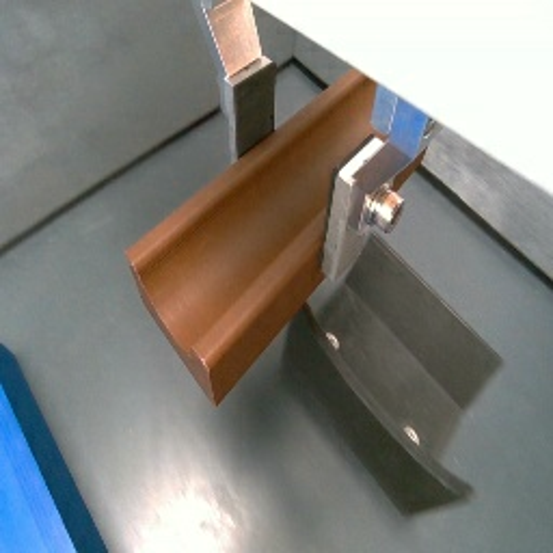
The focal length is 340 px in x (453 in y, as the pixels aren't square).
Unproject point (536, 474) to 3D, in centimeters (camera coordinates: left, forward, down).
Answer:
(-19.5, 24.6, 10.7)

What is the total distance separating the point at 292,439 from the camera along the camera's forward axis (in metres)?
0.243

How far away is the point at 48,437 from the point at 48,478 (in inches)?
1.76

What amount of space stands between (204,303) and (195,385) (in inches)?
5.56

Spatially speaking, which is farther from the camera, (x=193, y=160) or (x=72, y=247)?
(x=193, y=160)

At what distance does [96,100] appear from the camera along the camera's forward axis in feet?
1.011

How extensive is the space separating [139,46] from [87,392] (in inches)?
9.58

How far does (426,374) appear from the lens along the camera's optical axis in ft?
0.865

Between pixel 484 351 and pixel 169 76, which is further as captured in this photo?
pixel 169 76

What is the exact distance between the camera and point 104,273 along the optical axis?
287 millimetres

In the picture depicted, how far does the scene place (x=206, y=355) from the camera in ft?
0.358

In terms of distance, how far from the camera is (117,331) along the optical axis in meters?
0.267

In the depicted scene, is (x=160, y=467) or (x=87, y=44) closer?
(x=160, y=467)

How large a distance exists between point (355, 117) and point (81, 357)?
9.10 inches

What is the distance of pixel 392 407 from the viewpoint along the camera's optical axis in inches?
9.86

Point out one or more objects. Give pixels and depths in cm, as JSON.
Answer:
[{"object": "grey floor", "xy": [130, 433], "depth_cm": 23.6}, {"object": "fixture", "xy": [400, 368], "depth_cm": 26.4}]

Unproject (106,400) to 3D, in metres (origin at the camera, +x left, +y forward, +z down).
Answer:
(0.118, 0.244, 0.066)

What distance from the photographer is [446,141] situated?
1.141ft
